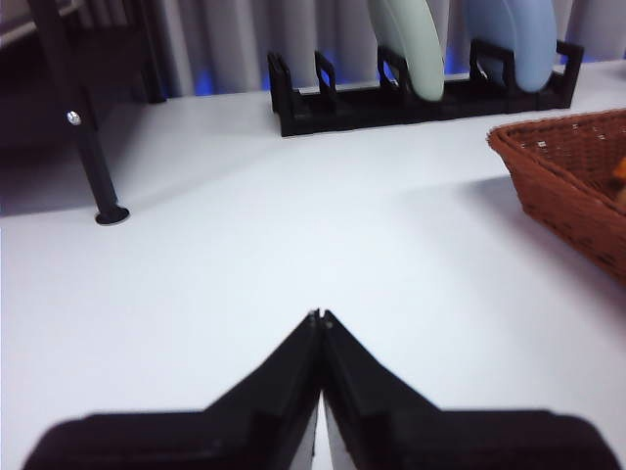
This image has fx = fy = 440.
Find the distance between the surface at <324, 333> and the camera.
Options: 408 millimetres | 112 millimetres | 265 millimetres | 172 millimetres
112 millimetres
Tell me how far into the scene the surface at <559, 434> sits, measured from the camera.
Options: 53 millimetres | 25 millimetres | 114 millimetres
53 millimetres
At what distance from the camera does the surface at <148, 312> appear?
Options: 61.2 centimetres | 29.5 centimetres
29.5 centimetres
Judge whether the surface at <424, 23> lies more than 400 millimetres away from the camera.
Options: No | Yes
Yes
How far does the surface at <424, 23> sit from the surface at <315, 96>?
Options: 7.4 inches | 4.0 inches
7.4 inches
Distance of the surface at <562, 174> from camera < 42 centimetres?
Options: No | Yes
Yes
